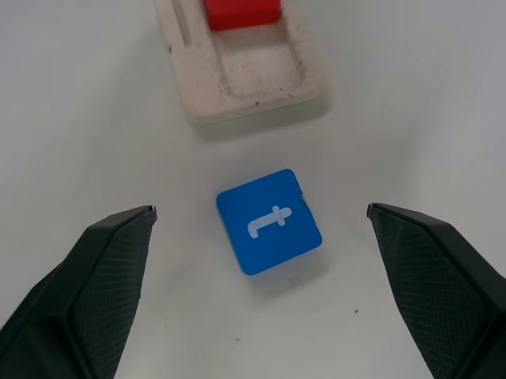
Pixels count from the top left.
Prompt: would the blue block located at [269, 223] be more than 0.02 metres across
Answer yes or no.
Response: yes

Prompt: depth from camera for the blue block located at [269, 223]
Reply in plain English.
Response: Seen from the camera, the blue block located at [269, 223] lies at a depth of 12.5 centimetres.

